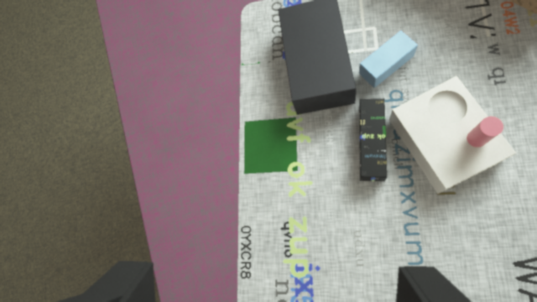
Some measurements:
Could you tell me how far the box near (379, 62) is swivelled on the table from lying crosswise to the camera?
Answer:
37 deg
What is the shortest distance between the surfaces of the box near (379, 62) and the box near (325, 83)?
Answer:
10 millimeters
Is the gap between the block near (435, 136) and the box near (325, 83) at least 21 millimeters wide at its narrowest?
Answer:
yep
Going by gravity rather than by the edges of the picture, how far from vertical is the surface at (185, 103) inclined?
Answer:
90 deg
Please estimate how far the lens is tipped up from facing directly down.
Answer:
19 deg
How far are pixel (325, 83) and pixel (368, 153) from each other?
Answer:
81 millimeters
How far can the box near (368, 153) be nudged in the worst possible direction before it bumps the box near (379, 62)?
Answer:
21 millimeters
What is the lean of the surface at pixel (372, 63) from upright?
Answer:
90 deg
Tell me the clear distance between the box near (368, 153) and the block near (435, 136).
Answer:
6 millimeters
